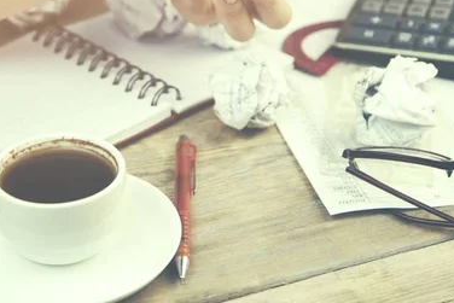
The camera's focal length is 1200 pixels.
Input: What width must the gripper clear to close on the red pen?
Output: around 0.4 in
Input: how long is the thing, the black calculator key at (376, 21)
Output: around 1.3 in
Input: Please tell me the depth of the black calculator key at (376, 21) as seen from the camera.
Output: around 36.5 in
